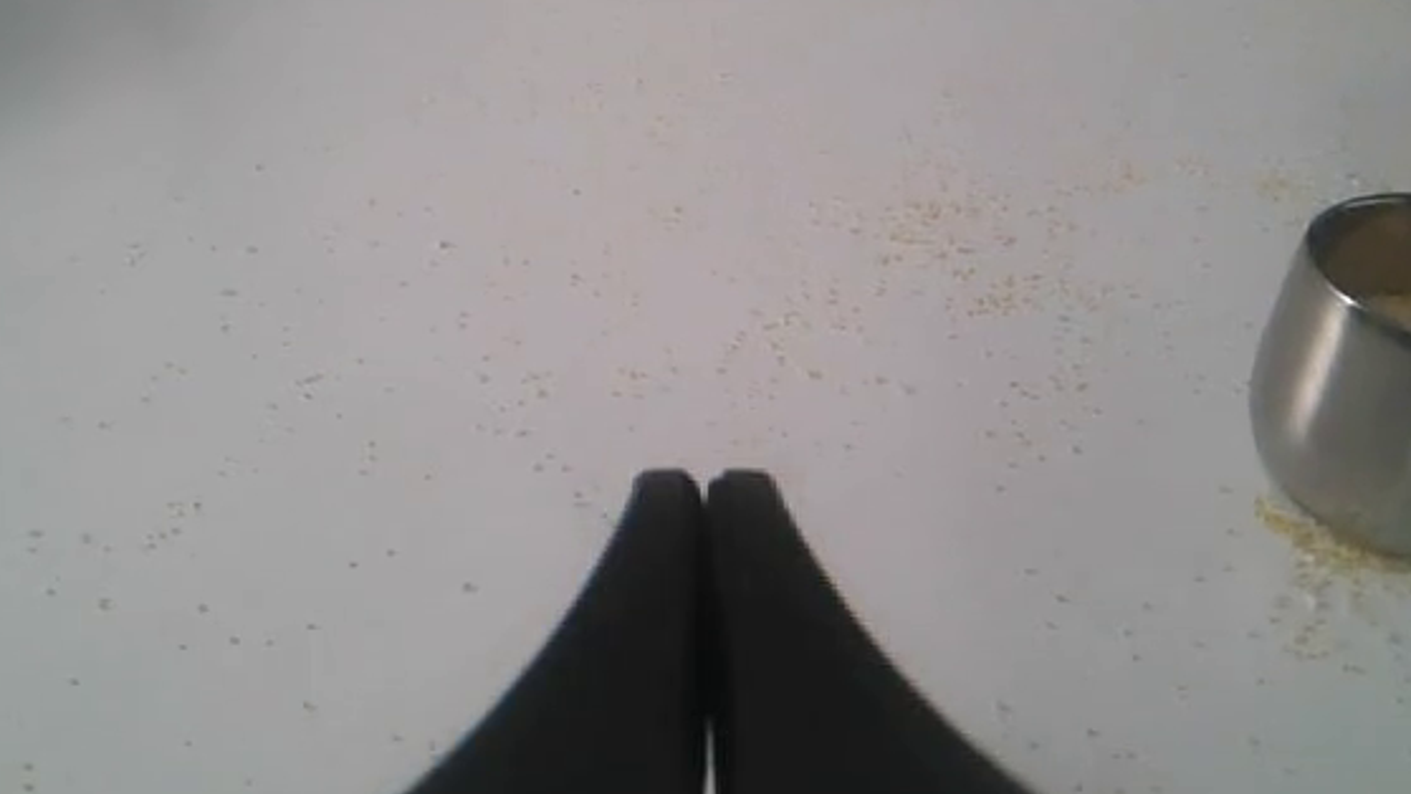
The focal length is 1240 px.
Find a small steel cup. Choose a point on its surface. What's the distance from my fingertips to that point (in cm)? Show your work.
Where the fingertips would meet: at (701, 562), depth ≈ 12.0 cm
Small steel cup: at (1371, 410), depth ≈ 30.6 cm
Ahead = object depth - fingertip depth = 30.6 - 12.0 = 18.6 cm
Right of the fingertips ≈ 16.6 cm
Down from the fingertips ≈ 1.2 cm
Distance = √(ahead² + right² + down²) = √(18.6² + 16.6² + 1.2²) = 25.0 cm
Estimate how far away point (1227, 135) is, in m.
0.518
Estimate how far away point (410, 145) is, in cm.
54.6
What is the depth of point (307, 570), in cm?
34.4
